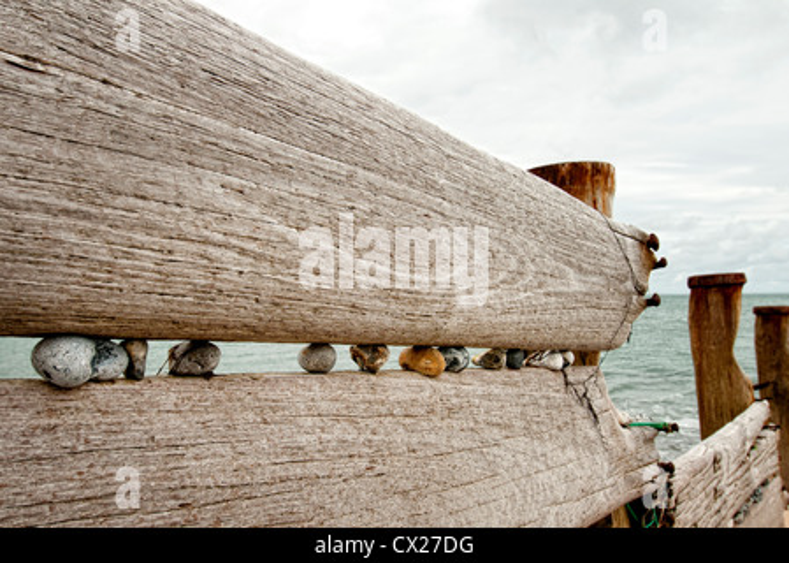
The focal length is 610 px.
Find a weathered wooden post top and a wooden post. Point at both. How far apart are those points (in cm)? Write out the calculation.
Weathered wooden post top: pixel (717, 349), depth ≈ 213.2 cm
Wooden post: pixel (596, 197), depth ≈ 130.5 cm
Offset across the image ≈ 81.5 cm
Depth offset = 213.2 - 130.5 = 82.7 cm
Straight-line distance = sqrt(offset across the image^2 + depth offset^2) = sqrt(81.5^2 + 82.7^2) = 116.1 cm
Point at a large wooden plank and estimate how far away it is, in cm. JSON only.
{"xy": [730, 475], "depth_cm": 172.3}
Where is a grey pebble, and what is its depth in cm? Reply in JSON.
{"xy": [65, 359], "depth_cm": 61.1}
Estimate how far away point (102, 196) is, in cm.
61.2
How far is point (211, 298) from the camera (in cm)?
67.6
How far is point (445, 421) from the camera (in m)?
0.875
